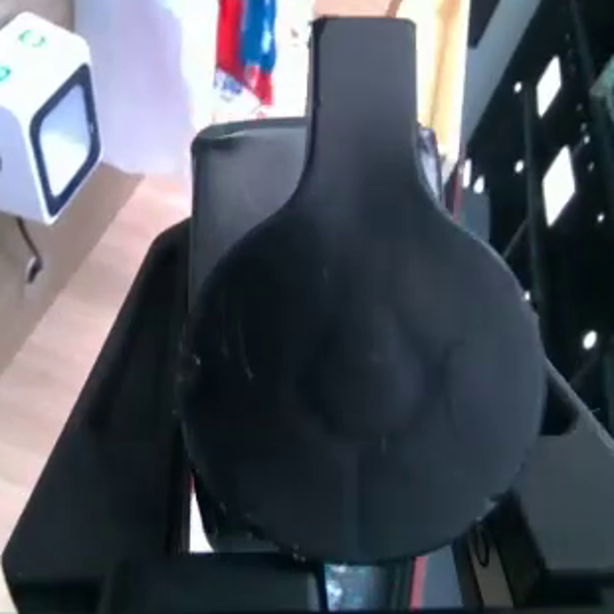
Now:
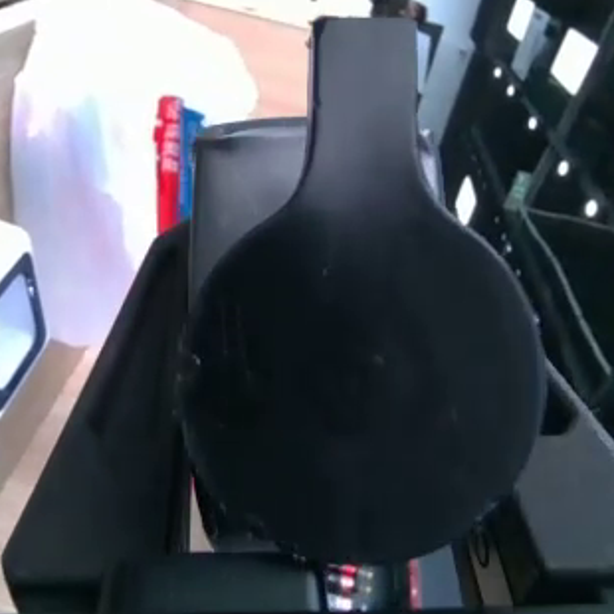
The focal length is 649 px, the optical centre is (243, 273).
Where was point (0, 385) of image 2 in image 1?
[55, 192]
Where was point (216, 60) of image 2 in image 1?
out of view
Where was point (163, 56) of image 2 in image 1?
out of view
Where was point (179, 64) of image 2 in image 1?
out of view
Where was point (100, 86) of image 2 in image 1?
out of view
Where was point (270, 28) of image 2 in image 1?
out of view
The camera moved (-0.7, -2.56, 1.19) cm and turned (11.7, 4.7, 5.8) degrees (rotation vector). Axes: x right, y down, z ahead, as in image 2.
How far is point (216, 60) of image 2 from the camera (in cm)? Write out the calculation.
Same point in image 1: out of view, so can't triangulate
Depth by eye ~ 51.3 cm
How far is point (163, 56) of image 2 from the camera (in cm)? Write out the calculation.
Same point in image 1: out of view, so can't triangulate
Depth by eye ~ 48.0 cm
